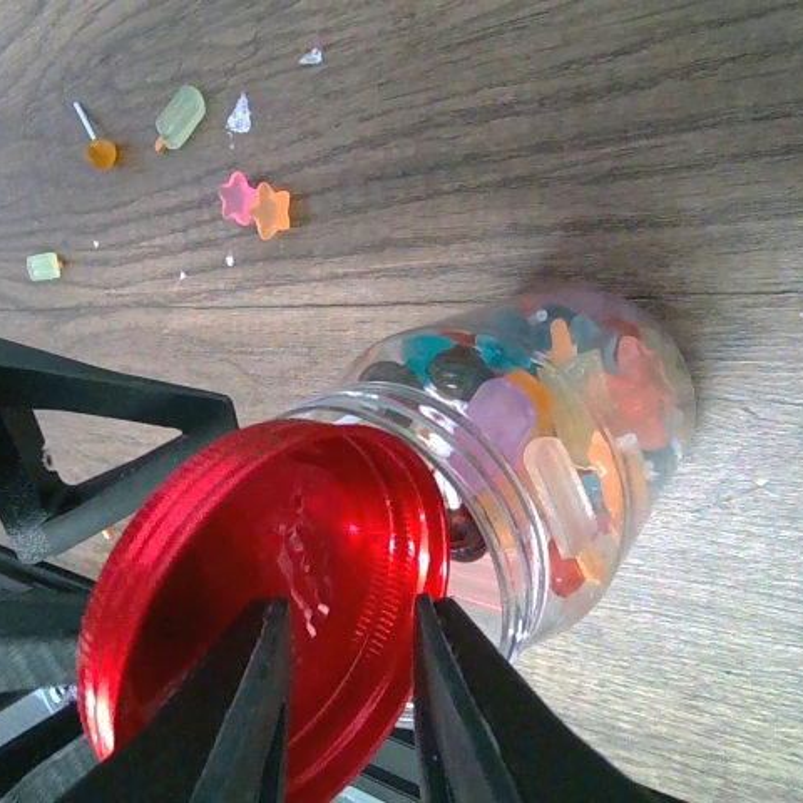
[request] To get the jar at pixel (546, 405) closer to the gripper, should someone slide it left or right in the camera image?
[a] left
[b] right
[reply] a
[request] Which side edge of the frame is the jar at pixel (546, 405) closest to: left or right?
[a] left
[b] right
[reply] b
